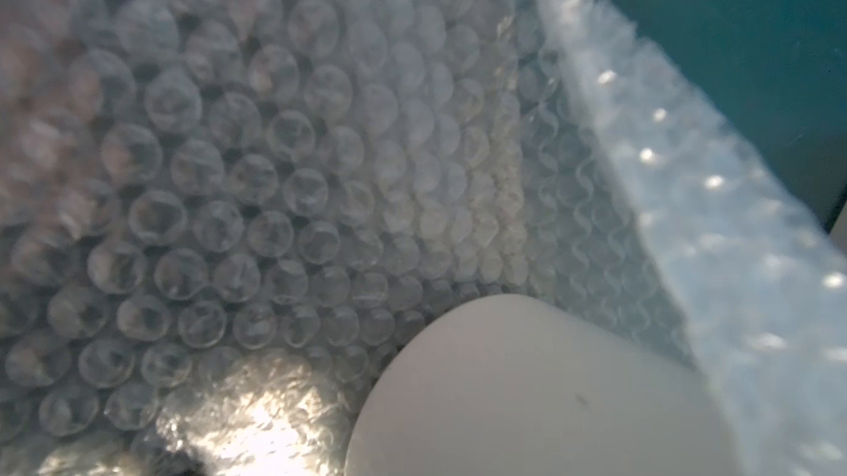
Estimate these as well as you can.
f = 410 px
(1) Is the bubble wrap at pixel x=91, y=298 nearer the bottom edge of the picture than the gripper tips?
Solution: No.
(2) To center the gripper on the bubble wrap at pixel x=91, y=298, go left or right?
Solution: It's left for the bubble wrap at pixel x=91, y=298.
